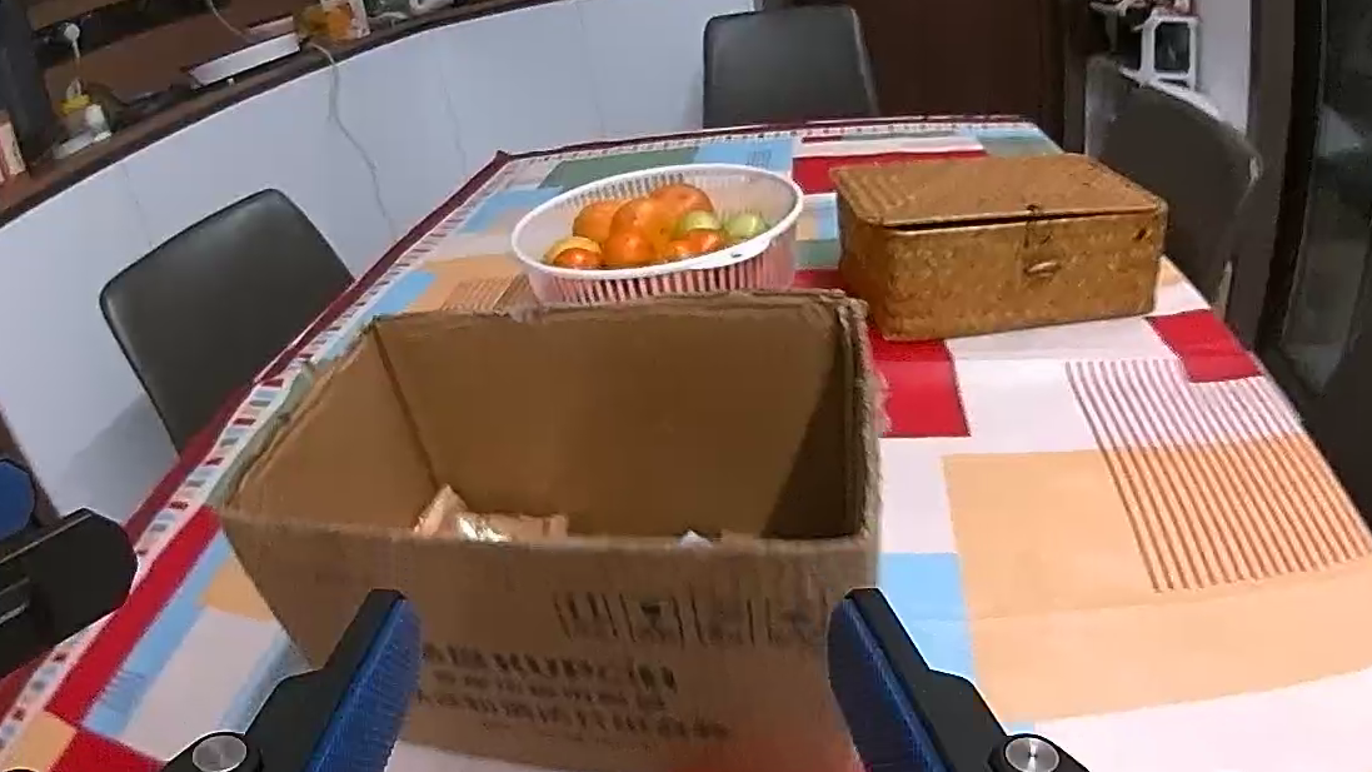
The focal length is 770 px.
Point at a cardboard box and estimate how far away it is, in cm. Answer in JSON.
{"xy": [615, 646], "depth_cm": 23.4}
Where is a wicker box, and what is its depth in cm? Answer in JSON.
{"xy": [949, 245], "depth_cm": 50.6}
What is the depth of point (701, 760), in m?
0.272
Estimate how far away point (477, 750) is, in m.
0.312
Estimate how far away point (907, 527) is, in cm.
39.4
